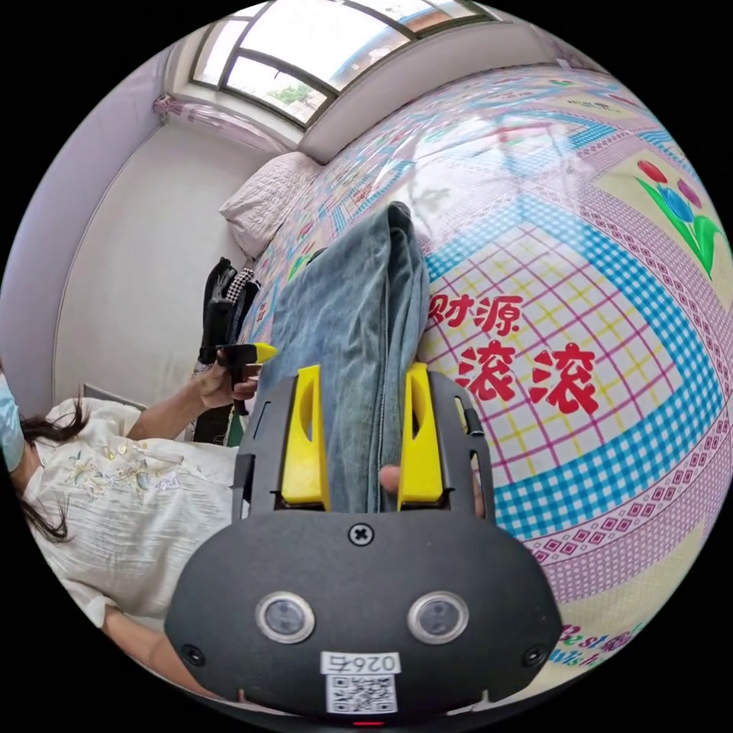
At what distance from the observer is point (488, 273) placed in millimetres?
151

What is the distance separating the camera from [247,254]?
5.522 ft

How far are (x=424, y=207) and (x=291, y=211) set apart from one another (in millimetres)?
1707

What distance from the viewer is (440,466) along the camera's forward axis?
6.7 cm

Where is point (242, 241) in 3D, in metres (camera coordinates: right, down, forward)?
(-1.084, -1.145, 1.493)

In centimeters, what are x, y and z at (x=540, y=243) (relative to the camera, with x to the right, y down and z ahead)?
(14.0, -10.4, 12.0)

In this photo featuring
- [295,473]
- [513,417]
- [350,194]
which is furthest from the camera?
[350,194]

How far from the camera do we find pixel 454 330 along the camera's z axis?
6.39 inches

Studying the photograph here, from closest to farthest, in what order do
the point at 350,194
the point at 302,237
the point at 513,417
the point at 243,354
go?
1. the point at 513,417
2. the point at 243,354
3. the point at 350,194
4. the point at 302,237

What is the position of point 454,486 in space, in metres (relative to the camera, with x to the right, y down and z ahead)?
(0.028, 0.037, 0.061)

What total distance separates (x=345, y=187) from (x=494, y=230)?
0.671 metres

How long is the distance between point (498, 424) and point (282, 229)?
177.3 centimetres

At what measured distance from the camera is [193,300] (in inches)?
63.93

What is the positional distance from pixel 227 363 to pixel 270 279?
689mm

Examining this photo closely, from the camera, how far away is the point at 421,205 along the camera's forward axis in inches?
9.61

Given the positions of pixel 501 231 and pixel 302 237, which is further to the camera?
pixel 302 237

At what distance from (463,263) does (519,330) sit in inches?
3.48

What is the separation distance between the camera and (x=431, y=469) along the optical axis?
67 millimetres

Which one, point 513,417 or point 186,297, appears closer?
point 513,417

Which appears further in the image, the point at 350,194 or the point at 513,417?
the point at 350,194

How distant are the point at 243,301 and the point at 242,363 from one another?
0.867m

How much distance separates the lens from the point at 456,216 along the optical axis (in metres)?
0.193

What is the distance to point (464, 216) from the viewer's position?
0.184 metres
